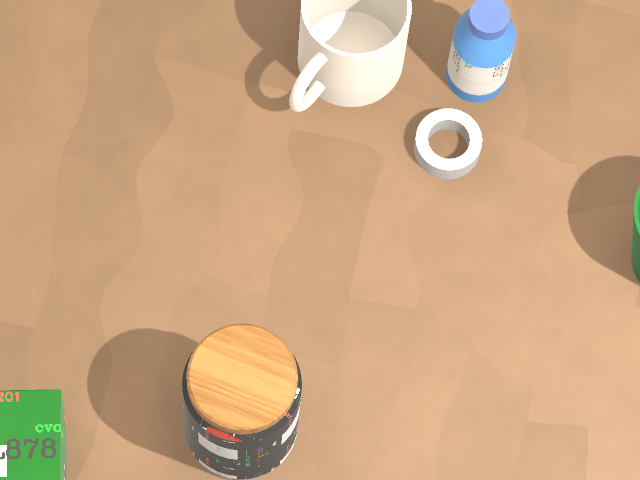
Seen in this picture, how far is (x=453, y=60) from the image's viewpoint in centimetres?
202.9

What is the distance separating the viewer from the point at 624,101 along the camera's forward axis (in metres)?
2.075

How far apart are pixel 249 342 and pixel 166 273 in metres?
0.172

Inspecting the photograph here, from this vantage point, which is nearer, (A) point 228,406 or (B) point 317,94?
(A) point 228,406

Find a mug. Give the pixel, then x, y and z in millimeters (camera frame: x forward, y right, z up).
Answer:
(349, 36), at (2081, 23, 159)

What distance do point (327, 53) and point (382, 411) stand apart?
26.9 centimetres

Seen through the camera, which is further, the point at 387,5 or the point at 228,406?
the point at 387,5

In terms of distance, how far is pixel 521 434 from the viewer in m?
1.981

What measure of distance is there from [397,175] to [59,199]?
25.9 cm

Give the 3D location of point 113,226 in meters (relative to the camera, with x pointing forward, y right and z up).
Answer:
(2.025, -0.157, 0.010)

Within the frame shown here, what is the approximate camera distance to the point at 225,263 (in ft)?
6.622

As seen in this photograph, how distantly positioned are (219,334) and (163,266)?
166mm

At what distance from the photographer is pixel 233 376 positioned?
72.97 inches

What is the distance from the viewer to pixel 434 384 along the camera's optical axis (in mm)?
1992

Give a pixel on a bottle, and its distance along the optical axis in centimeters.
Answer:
[481, 51], 199.0 centimeters

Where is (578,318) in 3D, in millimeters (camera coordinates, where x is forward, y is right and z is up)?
(2014, 195, -59)

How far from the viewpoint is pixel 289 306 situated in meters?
2.009

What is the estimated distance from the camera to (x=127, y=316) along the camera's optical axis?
2002mm
